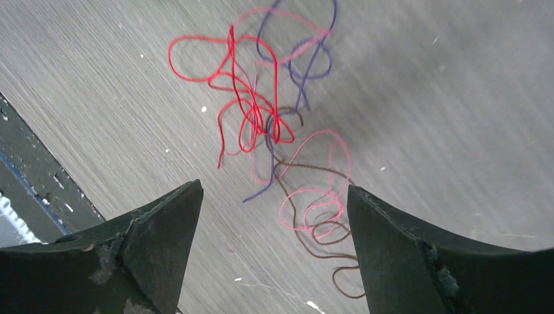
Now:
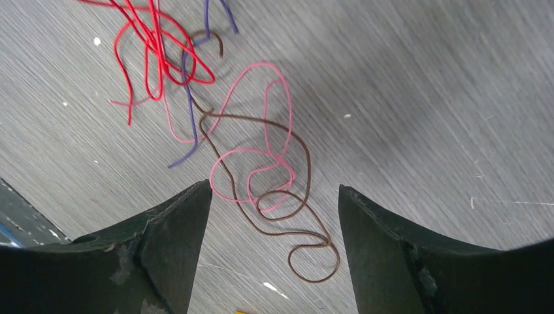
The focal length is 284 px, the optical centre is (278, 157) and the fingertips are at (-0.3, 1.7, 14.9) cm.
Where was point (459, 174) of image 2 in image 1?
[463, 212]
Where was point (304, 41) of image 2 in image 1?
[355, 118]
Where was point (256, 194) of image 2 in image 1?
[311, 224]
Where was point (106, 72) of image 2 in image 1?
[206, 130]
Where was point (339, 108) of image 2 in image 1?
[377, 163]
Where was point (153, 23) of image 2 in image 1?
[252, 101]
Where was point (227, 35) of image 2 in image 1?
[301, 111]
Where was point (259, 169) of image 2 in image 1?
[315, 205]
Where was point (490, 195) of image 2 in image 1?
[486, 229]
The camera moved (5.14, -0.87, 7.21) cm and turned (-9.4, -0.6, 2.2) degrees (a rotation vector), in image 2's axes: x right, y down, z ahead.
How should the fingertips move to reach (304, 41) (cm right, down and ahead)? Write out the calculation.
Match in image 1: (355, 118)
Lens distortion: small
Without the rotation = (355, 118) rotated by (9.4, 0.6, -2.2) degrees = (359, 66)
Shift in x = 359 - 304 = 55 px
Pixels from centre = 359 - 278 = 81 px
Depth = (focal length * move right - pixels from centre * move ahead) / shift = (284 * 5.14 - 81 * 7.21) / 55 = (1459.76 - 584.01) / 55 = 875.75 / 55 = 15.9 cm
Right of the camera = (x - centre x) * depth / focal length = (304 - 278) * 15.9 / 284 = 1.5 cm
Down from the camera = (y - centre y) * depth / focal length = (41 - 157) * 15.9 / 284 = -6.5 cm
Offset = (right, down, depth) - fingertips = (1.5, -6.5, 15.9) - (-0.3, 1.7, 14.9) = (1.8, -8.2, 1.0) cm
Between the fingers? no
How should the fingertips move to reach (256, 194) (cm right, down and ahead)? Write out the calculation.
Match in image 1: (311, 224)
Lens distortion: small
Without the rotation = (311, 224) rotated by (9.4, 0.6, -2.2) degrees = (315, 175)
Shift in x = 315 - 256 = 59 px
Pixels from centre = 315 - 278 = 37 px
Depth = (focal length * move right - pixels from centre * move ahead) / shift = (284 * 5.14 - 37 * 7.21) / 59 = (1459.76 - 266.77) / 59 = 1192.99 / 59 = 20.2 cm
Right of the camera = (x - centre x) * depth / focal length = (256 - 278) * 20.2 / 284 = -1.6 cm
Down from the camera = (y - centre y) * depth / focal length = (194 - 157) * 20.2 / 284 = 2.6 cm
Offset = (right, down, depth) - fingertips = (-1.6, 2.6, 20.2) - (-0.3, 1.7, 14.9) = (-1.3, 0.9, 5.3) cm
Between the fingers? no
